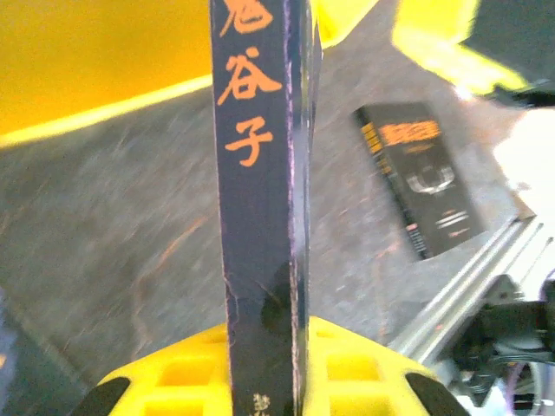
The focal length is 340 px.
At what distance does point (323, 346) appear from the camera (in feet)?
0.240

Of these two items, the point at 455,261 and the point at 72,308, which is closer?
the point at 72,308

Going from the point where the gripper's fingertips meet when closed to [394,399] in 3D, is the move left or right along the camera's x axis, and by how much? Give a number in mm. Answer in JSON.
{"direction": "right", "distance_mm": 19}

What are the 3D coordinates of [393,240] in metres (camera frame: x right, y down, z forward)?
(0.141, 0.037, 0.400)

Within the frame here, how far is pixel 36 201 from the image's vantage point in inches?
9.23

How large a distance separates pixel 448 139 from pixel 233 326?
0.595 meters

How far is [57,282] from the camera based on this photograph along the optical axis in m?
0.224

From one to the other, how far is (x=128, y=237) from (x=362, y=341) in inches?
8.76

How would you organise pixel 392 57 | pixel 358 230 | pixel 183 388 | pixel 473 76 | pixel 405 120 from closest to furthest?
pixel 183 388 < pixel 473 76 < pixel 358 230 < pixel 405 120 < pixel 392 57

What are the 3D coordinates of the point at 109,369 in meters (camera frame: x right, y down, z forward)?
(-0.107, 0.106, 0.222)

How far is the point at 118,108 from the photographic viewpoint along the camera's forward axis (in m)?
0.282

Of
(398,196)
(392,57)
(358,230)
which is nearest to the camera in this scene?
(358,230)

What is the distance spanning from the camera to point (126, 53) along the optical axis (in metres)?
0.297

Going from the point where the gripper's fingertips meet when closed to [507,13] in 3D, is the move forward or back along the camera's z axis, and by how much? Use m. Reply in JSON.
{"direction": "forward", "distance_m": 0.032}

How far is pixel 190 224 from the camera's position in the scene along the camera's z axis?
0.934 feet

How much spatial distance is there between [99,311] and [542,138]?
27.89 inches

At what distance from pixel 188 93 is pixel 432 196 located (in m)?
0.326

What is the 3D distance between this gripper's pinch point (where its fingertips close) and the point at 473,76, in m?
0.171

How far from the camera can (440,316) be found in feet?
1.294

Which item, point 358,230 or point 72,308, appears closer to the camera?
point 72,308

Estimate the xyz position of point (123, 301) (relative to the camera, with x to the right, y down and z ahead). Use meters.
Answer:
(-0.106, 0.065, 0.240)

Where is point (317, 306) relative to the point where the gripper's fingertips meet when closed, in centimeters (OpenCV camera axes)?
(4.0, 5.6, 22.4)

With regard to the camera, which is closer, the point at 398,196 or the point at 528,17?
the point at 528,17

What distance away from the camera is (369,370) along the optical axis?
0.070m

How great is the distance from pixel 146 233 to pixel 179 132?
0.331ft

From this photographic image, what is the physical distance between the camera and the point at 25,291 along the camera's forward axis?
21.4 cm

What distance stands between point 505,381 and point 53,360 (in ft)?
1.548
